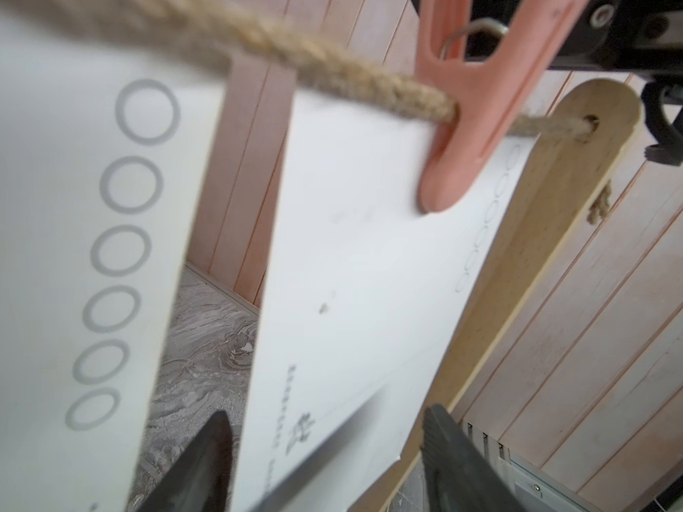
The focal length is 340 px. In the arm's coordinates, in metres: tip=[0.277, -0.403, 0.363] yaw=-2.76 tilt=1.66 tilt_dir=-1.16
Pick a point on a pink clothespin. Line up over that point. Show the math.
Pink clothespin: pixel (492, 85)
Spot straight below the gripper: (328, 419)
Gap right in the picture ≈ 0.001 m
Gap up in the picture ≈ -0.003 m
Picture right, in the arm's axes = (cos(yaw), sin(yaw)) = (cos(-2.76), sin(-2.76)) = (-0.928, -0.372)
Picture up, in the arm's axes = (-sin(yaw), cos(yaw)) = (0.372, -0.928)
Move = gap right × picture right + gap up × picture up = 0.001 × (-0.928, -0.372) + (-0.003) × (0.372, -0.928) = (-0.002, 0.002) m
Goal = tip + move = (0.277, -0.403) + (-0.002, 0.002) = (0.275, -0.401) m
Distance to move = √((-0.002)² + 0.002²) = 0.003 m
Already lined up (within 0.02 m)? 0.003 < 0.02, so yes
